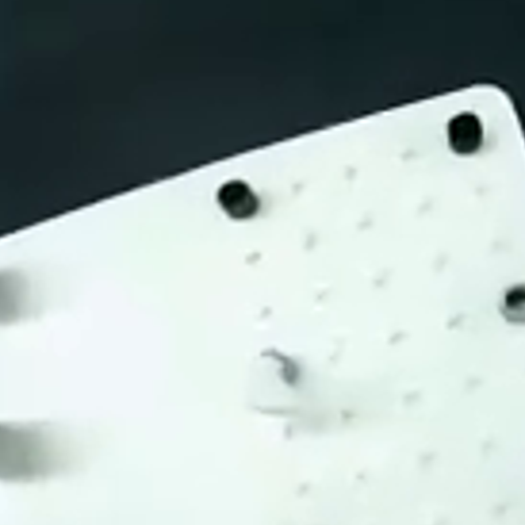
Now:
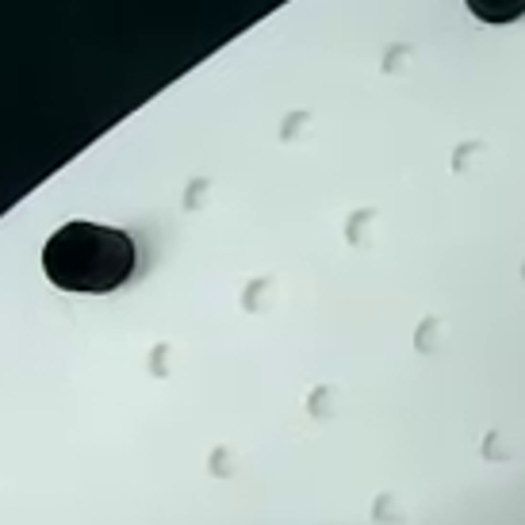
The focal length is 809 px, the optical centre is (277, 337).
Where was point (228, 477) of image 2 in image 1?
[266, 321]
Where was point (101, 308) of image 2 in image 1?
[234, 226]
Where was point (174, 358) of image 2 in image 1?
[261, 260]
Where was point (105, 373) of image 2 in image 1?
[224, 256]
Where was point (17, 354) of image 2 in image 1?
[179, 236]
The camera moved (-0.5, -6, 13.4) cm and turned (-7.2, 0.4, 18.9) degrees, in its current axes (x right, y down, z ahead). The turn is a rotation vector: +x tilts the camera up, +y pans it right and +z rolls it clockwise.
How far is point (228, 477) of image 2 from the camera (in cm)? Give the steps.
Match in image 1: (266, 321)
Lens distortion: small
With the camera's turn undone = (266, 321) rotated by (7.2, -0.4, -18.9) degrees = (239, 226)
Parallax in y = 226 - 477 = -251 px
Pixels from centre = 226 - 337 = -111 px
Depth = (focal length × move down - pixels from centre × move ahead) / parallax = (809 × (-6) - (-111) × 13.4) / (-251) = (-4854 - (-1487.4)) / (-251) = -3366.6 / (-251) = 13.4 cm
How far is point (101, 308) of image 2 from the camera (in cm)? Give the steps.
Match in image 1: (234, 226)
Lens distortion: small
With the camera's turn undone = (234, 226) rotated by (7.2, -0.4, -18.9) degrees = (176, 143)
Parallax in y = 143 - 308 = -165 px
Pixels from centre = 143 - 337 = -194 px
Depth = (focal length × move down - pixels from centre × move ahead) / parallax = (809 × (-6) - (-194) × 13.4) / (-165) = (-4854 - (-2599.6)) / (-165) = -2254.4 / (-165) = 13.7 cm
